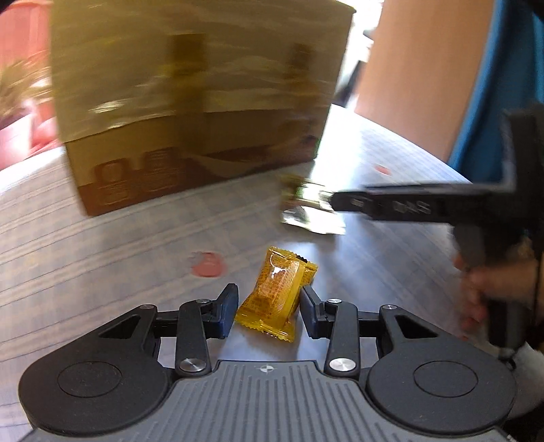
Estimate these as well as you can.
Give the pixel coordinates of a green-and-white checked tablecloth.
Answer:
Can't see any green-and-white checked tablecloth.
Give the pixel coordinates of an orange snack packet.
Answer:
(x=276, y=294)
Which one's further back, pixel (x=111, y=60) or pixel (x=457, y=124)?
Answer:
Pixel (x=457, y=124).
